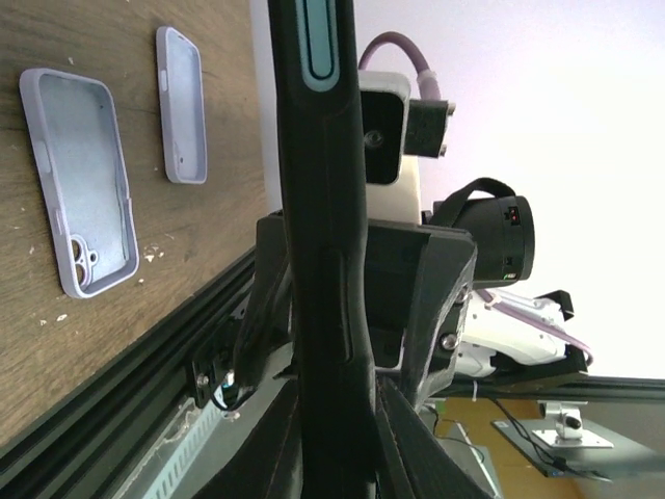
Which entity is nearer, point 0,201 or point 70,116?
point 0,201

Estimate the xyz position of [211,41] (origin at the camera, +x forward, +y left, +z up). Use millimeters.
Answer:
(519, 161, 272)

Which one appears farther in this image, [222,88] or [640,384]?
[640,384]

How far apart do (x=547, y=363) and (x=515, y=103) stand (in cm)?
47.0

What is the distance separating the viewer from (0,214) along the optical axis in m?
0.234

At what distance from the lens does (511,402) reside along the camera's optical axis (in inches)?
33.20

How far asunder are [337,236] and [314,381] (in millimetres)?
27

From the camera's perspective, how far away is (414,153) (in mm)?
176

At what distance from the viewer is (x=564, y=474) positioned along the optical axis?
0.638 metres

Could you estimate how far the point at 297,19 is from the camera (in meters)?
0.064

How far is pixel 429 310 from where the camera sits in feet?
0.446

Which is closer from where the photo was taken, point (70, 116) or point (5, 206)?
point (5, 206)

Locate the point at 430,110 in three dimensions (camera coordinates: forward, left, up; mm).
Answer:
(165, -38, 58)

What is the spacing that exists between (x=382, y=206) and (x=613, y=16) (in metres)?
0.712

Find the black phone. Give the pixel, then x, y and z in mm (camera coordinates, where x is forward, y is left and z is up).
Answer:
(327, 261), at (72, 2, -1)

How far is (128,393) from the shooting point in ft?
1.131

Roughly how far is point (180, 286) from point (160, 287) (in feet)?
0.122

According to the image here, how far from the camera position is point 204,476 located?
47.0 centimetres
